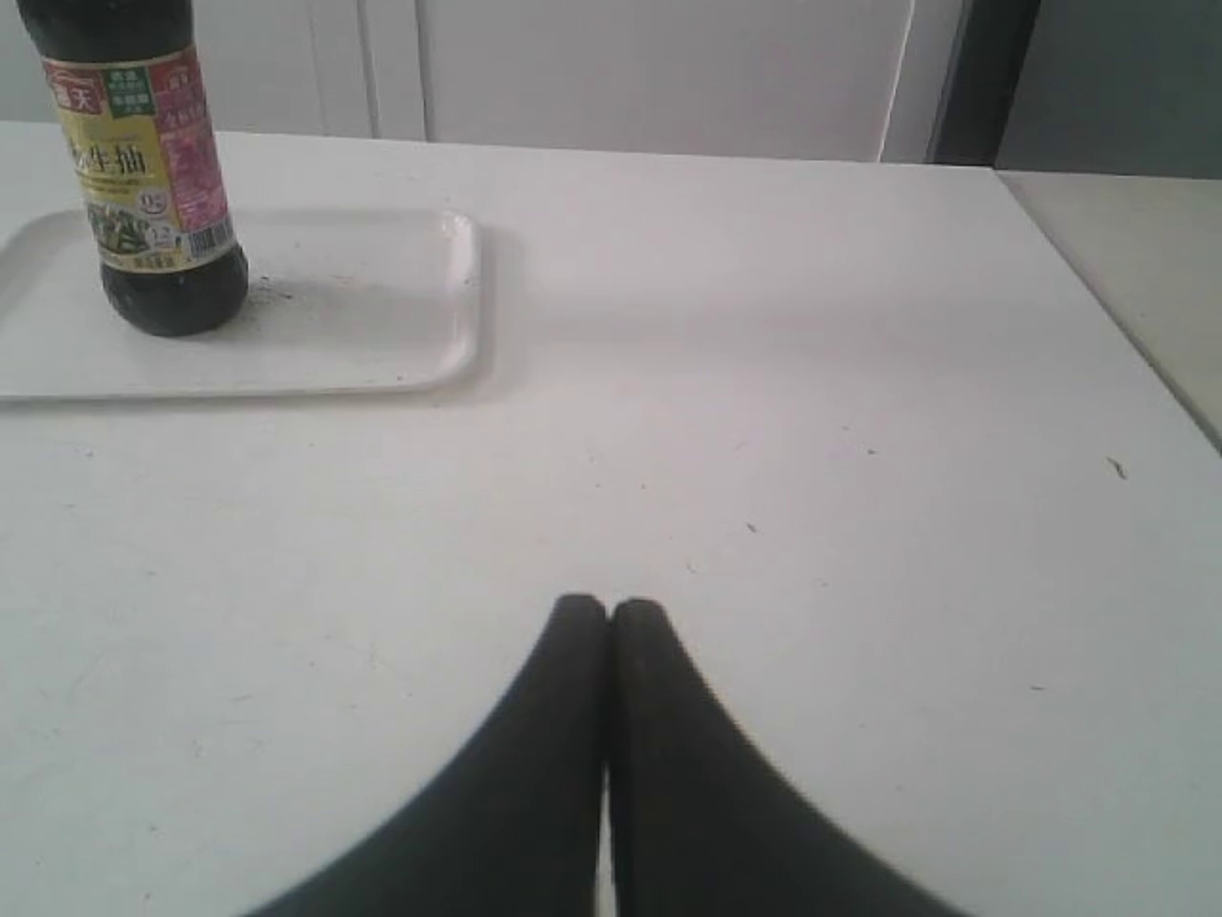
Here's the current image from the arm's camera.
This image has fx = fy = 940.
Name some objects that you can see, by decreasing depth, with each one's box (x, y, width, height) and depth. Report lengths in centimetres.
1. white plastic tray: [0, 210, 481, 191], 50.1 cm
2. soy sauce bottle: [17, 0, 231, 336], 39.1 cm

